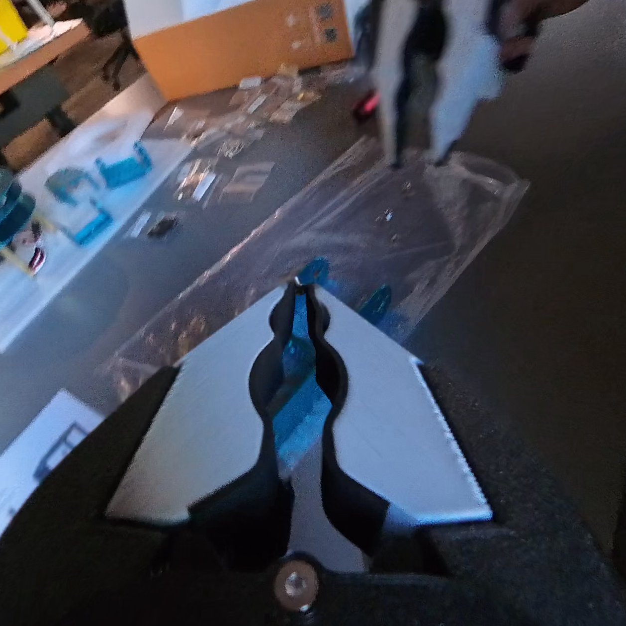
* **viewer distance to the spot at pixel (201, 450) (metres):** 0.073
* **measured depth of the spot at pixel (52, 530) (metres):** 0.059
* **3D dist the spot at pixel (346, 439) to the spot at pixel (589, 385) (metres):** 0.182
